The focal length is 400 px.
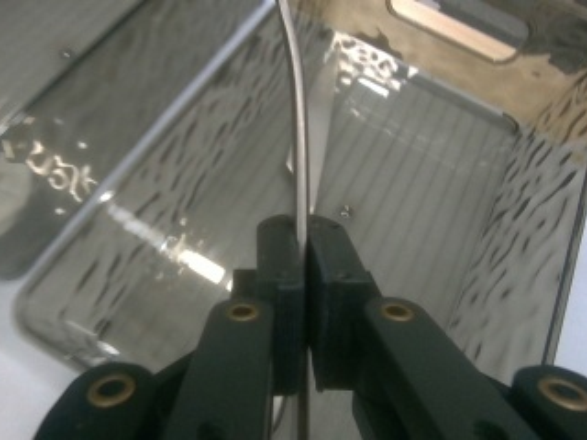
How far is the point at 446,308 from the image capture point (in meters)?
0.217

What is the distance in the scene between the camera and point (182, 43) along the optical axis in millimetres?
215

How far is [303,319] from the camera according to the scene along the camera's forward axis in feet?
0.254

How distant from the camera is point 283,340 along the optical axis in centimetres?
7.6

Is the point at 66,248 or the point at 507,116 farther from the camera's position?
the point at 507,116

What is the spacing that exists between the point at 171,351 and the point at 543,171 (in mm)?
208

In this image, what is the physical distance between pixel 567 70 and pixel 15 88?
12.84 inches

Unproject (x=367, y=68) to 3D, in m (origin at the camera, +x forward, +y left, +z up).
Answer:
(0.276, -0.050, 0.103)

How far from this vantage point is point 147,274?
0.196 metres

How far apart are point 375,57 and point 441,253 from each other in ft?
0.472

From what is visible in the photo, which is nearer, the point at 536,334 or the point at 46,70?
the point at 536,334

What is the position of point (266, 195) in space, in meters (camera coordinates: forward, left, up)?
(0.225, 0.015, 0.014)

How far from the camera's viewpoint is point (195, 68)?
24.3cm

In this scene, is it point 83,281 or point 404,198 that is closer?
point 83,281

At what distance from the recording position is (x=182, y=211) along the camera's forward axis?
0.676 feet

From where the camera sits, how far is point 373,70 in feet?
0.908

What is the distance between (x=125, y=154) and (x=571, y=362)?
26.6cm
